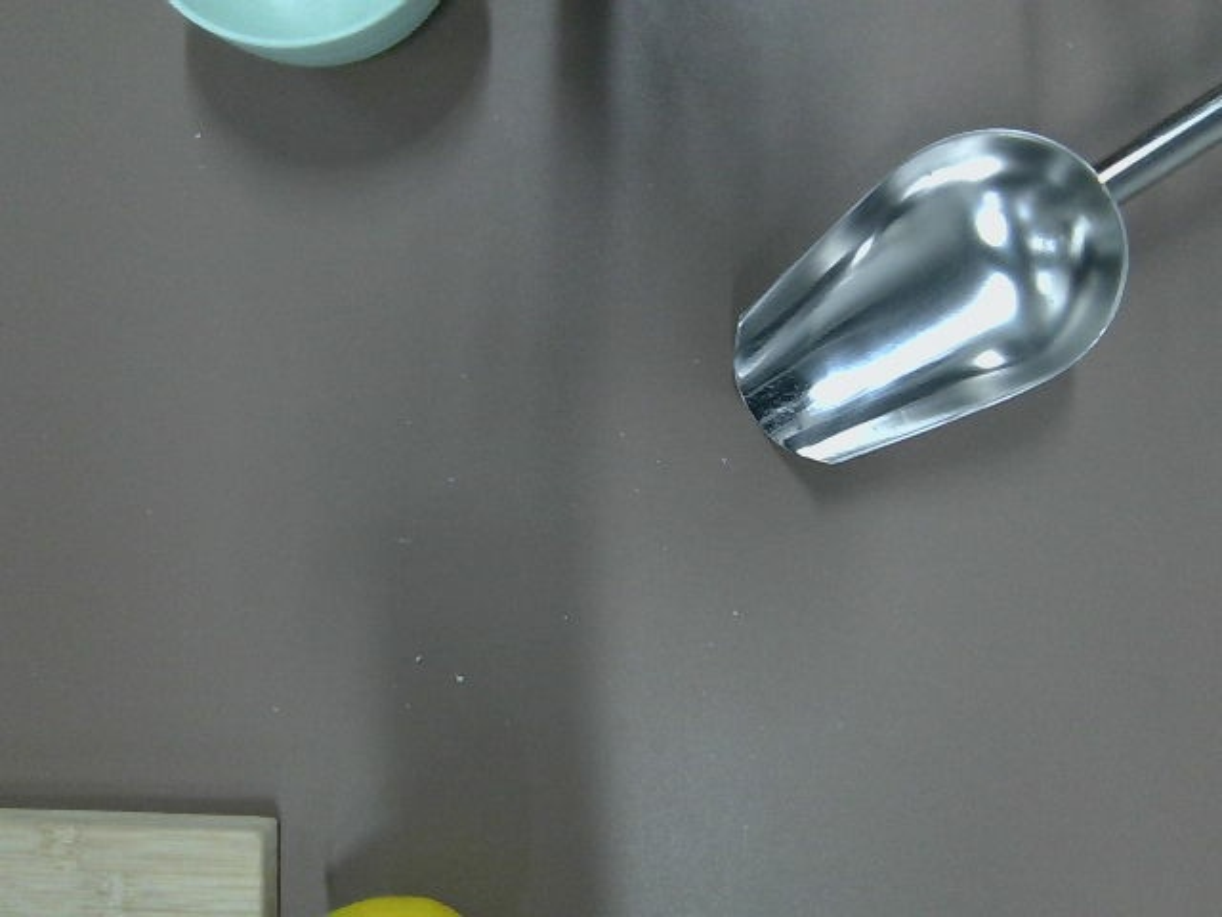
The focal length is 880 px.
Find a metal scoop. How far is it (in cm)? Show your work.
Location: (969, 281)
Edges: (939, 141), (1040, 381)
Size in pixels = sqrt((1040 - 939)^2 + (381 - 141)^2) = 260 px
True size: about 9.9 cm
Distance = focal length * true size / size in pixels = 880 * 9.9 / 260 = 33.5 cm
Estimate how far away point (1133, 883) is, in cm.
35.0
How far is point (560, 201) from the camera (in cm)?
37.6
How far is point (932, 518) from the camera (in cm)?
36.1
